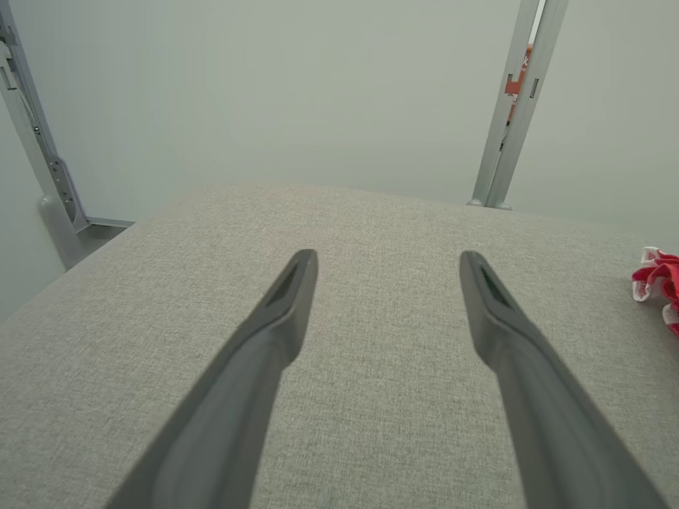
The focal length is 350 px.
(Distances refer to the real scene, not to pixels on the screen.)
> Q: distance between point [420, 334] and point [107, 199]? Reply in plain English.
Between point [420, 334] and point [107, 199], the distance is 92.7 centimetres.
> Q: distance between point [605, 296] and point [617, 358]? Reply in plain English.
Between point [605, 296] and point [617, 358], the distance is 7.2 centimetres.
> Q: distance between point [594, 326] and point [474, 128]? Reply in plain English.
Between point [594, 326] and point [474, 128], the distance is 52.3 centimetres.
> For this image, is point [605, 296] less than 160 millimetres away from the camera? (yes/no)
No.
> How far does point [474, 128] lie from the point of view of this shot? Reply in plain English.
Point [474, 128] sits 66.0 centimetres from the camera.
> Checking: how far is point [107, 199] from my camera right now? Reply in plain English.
Point [107, 199] lies at roughly 89.7 centimetres from the camera.
